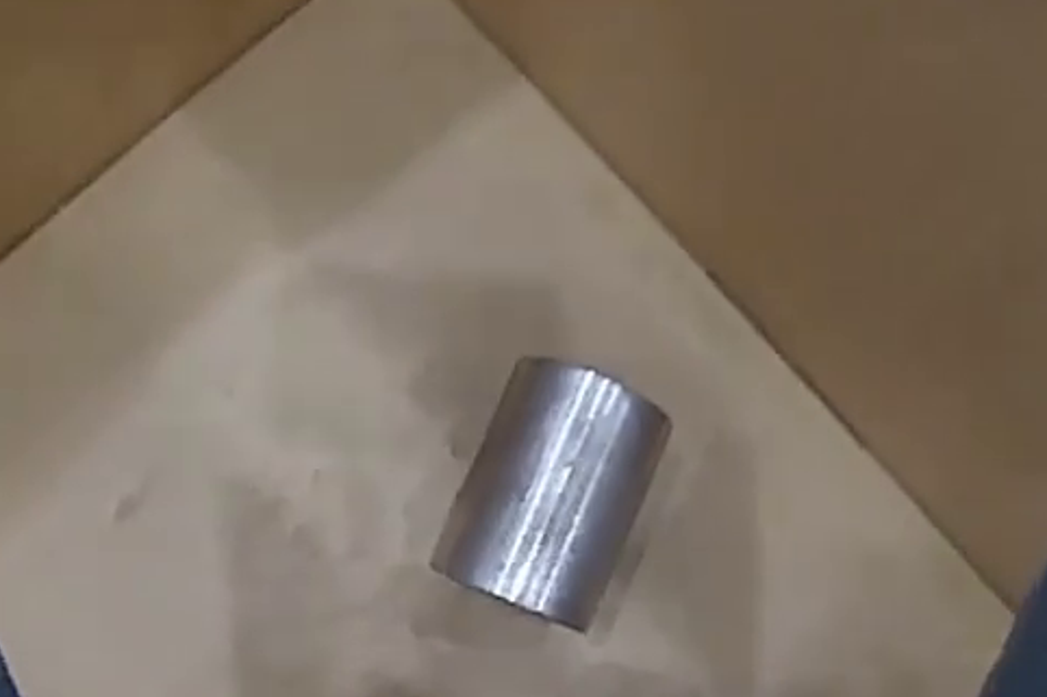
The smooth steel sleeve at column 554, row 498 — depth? 21.9 centimetres
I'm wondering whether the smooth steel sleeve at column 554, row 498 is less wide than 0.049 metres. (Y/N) Y
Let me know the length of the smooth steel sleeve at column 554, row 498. 5.2 centimetres
